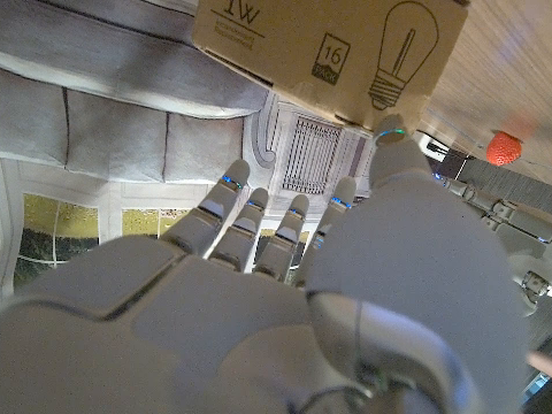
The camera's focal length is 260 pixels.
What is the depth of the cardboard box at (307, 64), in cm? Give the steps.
Actual size ~ 13.3 cm
Edges: (227, 64), (444, 64)
Size in the image = 444 - 227 = 217 px
Distance = focal length * actual size / size in the image = 260 * 13.3 / 217 = 15.9 cm
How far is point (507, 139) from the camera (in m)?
0.37
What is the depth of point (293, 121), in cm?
66.8
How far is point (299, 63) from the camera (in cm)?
15.6
